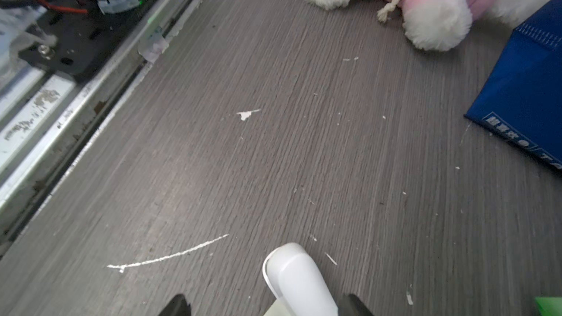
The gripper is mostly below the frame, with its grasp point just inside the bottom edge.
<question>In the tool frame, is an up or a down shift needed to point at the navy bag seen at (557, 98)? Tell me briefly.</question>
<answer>The gripper should go up.</answer>
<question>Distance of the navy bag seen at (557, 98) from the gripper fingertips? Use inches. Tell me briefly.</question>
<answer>My estimate: 8.8 inches.</answer>
